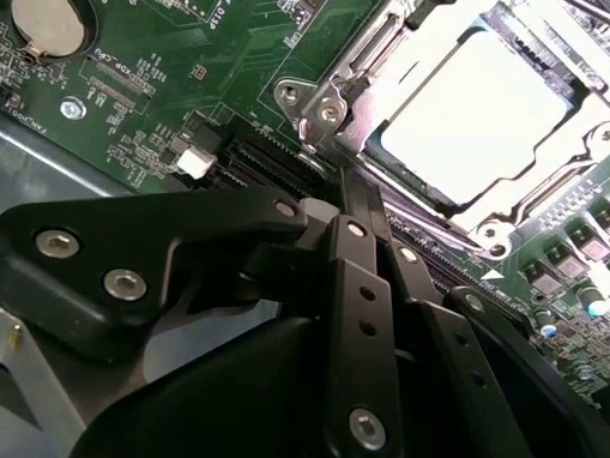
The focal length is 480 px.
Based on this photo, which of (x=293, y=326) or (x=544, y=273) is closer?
(x=293, y=326)

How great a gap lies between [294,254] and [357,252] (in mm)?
15

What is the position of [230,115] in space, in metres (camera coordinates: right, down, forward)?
(-0.024, -0.036, 0.152)

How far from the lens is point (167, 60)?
0.470 ft

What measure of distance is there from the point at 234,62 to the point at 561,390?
4.74 inches

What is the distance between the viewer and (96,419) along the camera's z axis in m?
0.063

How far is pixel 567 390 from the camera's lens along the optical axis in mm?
98

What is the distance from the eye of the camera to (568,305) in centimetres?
18.8

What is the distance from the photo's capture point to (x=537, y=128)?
0.459 ft

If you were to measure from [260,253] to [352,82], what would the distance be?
0.197 feet

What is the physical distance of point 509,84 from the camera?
0.431 feet

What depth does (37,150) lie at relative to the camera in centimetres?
15.7

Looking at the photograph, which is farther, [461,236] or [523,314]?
[523,314]

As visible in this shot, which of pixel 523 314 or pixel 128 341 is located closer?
pixel 128 341

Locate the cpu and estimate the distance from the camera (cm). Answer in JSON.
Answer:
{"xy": [485, 116], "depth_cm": 13.8}

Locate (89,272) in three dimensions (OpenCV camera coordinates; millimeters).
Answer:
(-34, 7, 74)

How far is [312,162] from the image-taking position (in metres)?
0.158

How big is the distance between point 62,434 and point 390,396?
0.155 feet
